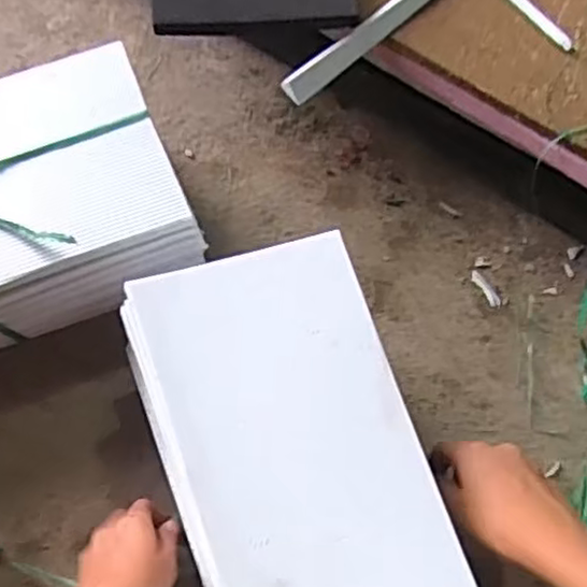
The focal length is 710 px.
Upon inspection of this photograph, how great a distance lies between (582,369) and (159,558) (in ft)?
1.188

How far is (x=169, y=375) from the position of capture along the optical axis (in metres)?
0.408

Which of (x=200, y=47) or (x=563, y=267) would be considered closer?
(x=563, y=267)

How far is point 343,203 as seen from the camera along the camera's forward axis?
629 mm

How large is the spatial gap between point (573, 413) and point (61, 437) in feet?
1.314

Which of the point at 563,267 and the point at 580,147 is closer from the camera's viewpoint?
the point at 580,147

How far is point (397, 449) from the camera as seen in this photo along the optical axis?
40.5cm

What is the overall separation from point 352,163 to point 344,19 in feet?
0.386

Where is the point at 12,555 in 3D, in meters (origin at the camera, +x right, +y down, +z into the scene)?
(-0.208, 0.192, 0.493)

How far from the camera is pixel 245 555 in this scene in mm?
378

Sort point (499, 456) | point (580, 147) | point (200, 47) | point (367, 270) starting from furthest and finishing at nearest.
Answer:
point (200, 47), point (367, 270), point (580, 147), point (499, 456)

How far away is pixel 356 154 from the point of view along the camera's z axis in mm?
648

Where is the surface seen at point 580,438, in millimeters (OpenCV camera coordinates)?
(219, 113, 554)

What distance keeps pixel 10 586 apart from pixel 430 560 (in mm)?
308

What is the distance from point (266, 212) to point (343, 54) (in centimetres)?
13.6

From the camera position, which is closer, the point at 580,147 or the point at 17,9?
the point at 580,147

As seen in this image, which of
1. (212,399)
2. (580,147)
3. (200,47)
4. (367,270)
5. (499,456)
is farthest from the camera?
(200,47)

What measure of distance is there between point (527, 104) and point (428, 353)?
19.4 cm

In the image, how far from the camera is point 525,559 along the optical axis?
15.16 inches

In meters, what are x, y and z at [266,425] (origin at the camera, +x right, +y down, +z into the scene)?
(-0.016, 0.076, 0.402)

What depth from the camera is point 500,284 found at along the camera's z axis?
60.4cm

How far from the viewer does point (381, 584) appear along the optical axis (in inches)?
15.02

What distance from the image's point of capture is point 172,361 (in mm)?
409
